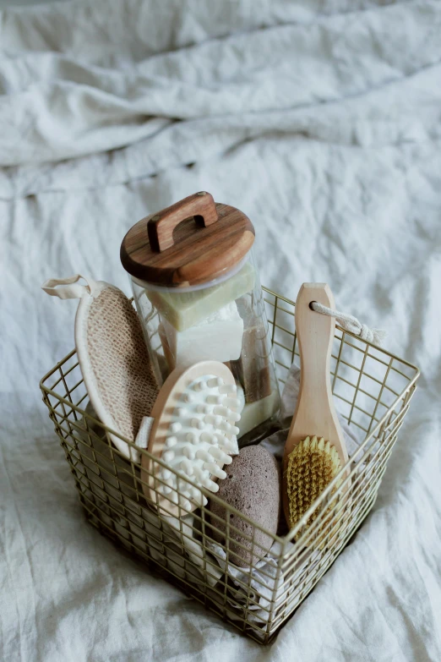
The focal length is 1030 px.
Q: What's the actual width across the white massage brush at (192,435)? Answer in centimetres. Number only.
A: 6.6
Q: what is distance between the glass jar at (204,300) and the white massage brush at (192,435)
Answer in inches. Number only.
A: 4.0
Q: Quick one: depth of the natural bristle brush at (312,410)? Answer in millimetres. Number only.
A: 827
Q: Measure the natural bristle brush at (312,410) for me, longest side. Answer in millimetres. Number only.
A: 187
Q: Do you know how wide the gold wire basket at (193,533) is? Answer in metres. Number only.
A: 0.249
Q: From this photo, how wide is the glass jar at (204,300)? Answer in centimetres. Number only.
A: 9.5
